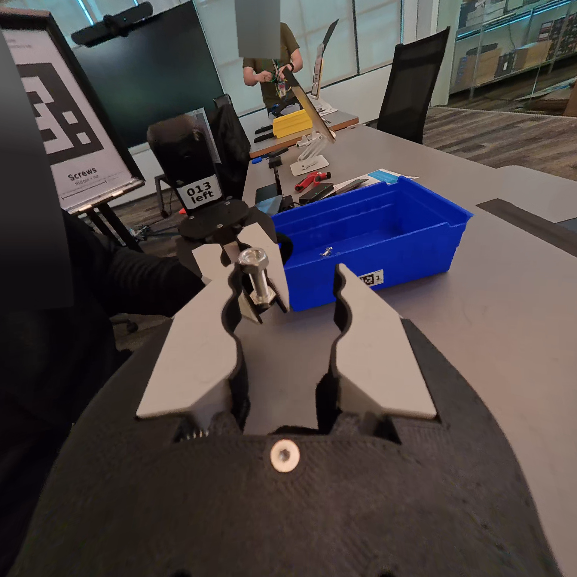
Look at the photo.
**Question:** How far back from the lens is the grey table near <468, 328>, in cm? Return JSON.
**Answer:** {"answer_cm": 31.9}

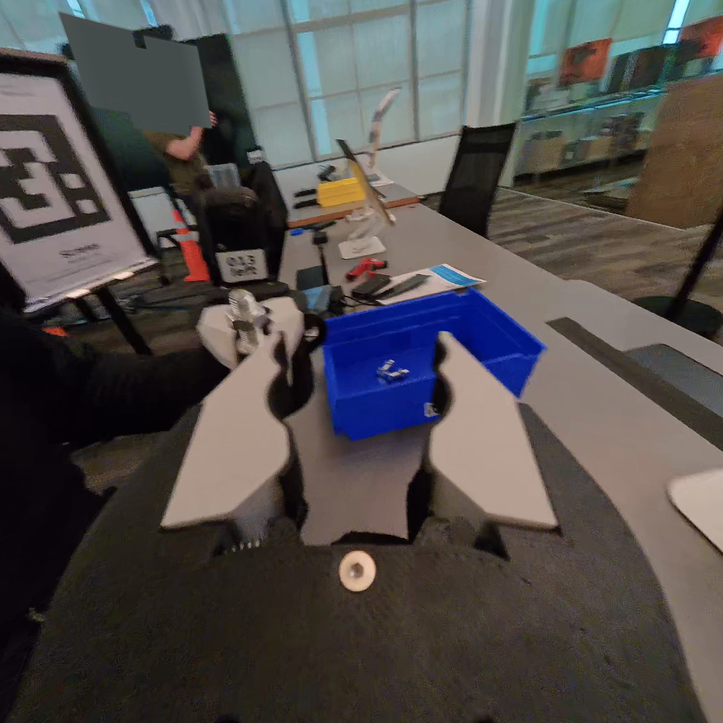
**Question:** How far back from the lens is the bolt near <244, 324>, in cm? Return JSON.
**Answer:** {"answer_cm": 15.4}

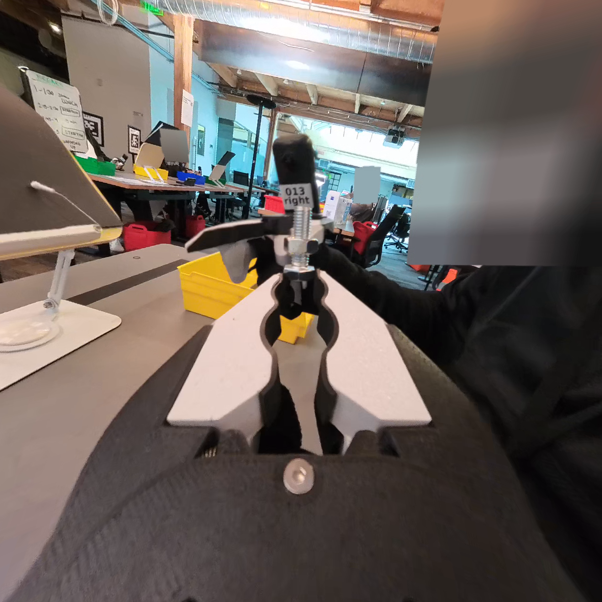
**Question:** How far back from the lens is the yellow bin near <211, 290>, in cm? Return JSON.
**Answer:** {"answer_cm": 52.8}

